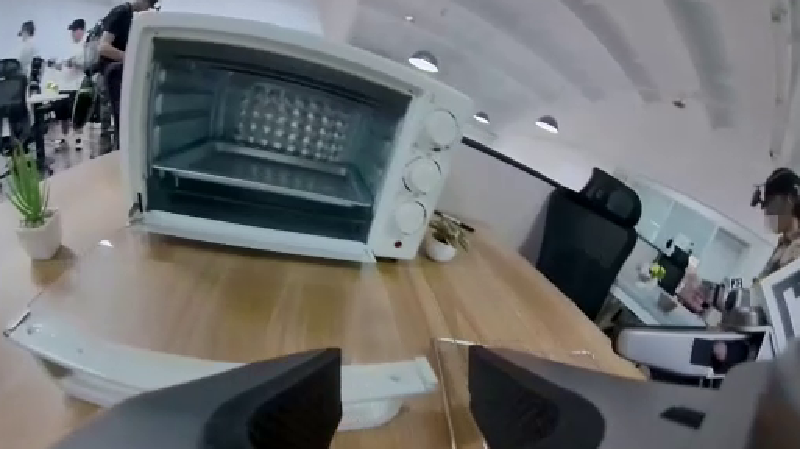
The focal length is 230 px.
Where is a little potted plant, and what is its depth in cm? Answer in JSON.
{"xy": [448, 237], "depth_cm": 41.1}
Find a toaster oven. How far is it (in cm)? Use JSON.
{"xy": [264, 137], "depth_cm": 42.1}
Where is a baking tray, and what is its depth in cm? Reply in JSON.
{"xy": [215, 162], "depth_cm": 32.0}
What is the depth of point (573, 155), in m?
4.46
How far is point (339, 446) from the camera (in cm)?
13.2
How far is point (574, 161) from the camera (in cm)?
443.4
